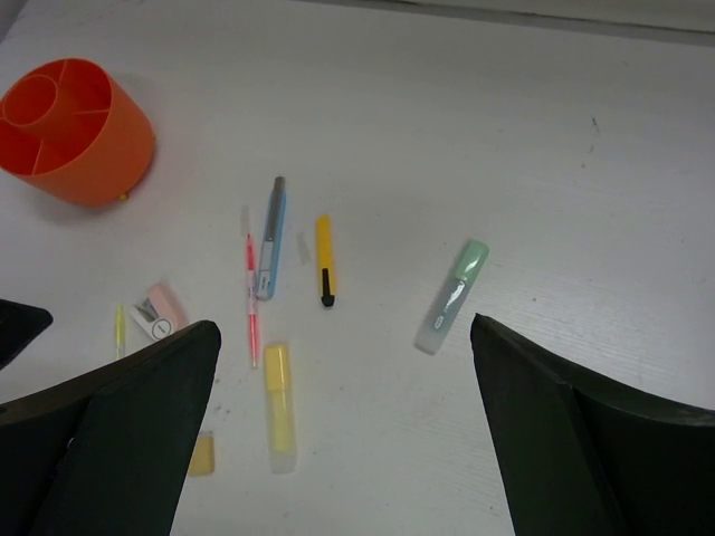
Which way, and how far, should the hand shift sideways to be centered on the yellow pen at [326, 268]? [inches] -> It's 1.1in left.
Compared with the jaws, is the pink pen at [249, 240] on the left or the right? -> It's left for the pink pen at [249, 240].
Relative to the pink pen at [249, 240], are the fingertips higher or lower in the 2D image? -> In the 2D image, the fingertips appear lower than the pink pen at [249, 240].
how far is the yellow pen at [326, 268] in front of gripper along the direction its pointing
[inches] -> Around 8.4in forward.
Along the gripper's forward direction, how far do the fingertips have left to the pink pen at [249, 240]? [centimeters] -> Close to 25.8cm.
